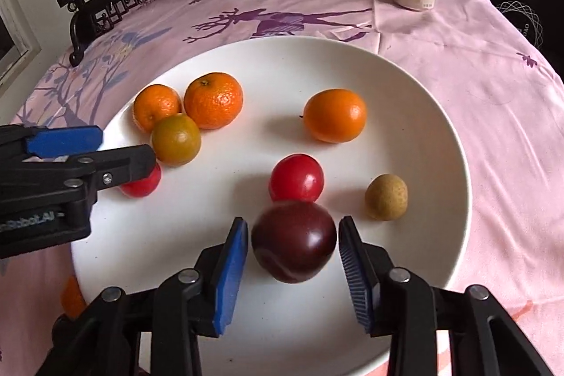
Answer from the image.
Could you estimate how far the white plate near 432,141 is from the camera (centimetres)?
15 cm.
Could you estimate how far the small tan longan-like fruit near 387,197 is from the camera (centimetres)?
13 cm.
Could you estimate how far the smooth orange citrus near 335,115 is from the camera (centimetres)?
16 cm.
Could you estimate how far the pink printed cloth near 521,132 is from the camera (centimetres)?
17 cm.
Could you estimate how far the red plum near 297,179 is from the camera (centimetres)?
14 cm.
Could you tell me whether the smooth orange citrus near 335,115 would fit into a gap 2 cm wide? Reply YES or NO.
NO.
